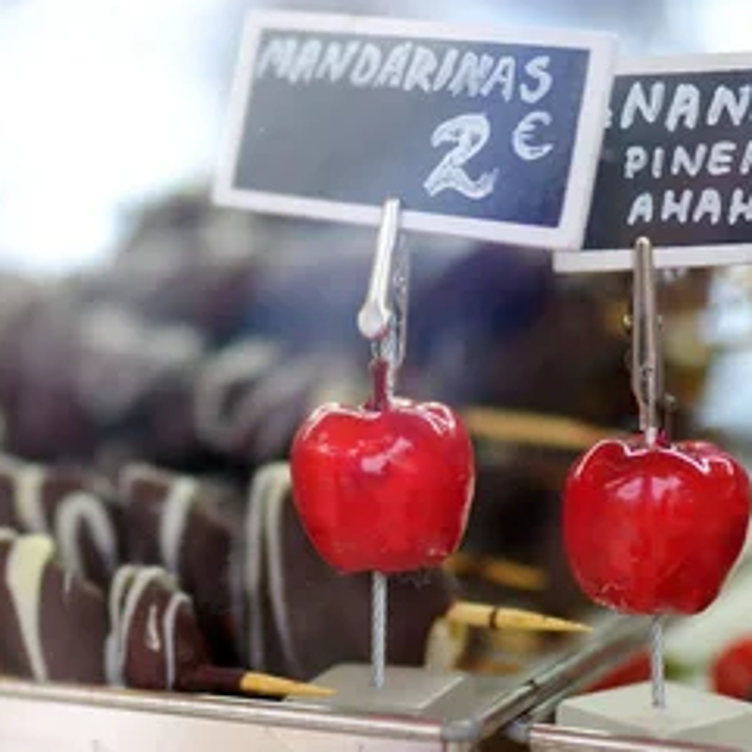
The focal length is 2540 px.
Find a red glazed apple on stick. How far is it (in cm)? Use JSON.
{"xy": [385, 457], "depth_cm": 48.6}
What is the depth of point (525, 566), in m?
0.601
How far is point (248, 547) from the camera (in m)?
0.539
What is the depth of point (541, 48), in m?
0.501
